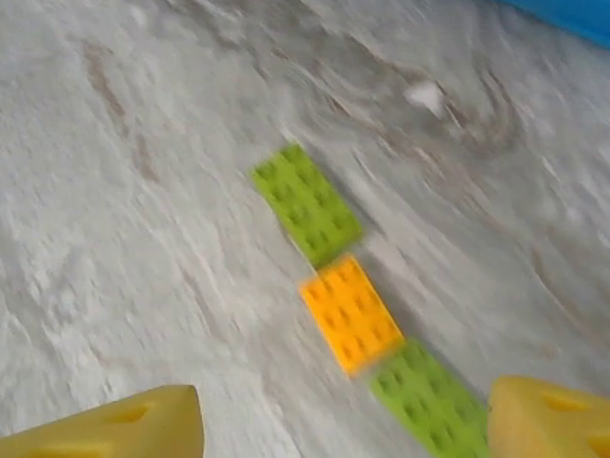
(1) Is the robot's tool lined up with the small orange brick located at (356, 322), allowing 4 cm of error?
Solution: No.
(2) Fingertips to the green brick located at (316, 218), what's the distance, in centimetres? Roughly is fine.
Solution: About 20 cm.
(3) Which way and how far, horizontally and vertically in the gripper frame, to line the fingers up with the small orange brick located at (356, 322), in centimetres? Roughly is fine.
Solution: 1 cm to the right; 10 cm down.
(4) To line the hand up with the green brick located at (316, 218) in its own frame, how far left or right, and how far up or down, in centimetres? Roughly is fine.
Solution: 1 cm to the left; 6 cm down.
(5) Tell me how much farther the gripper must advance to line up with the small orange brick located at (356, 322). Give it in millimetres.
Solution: About 146 mm.
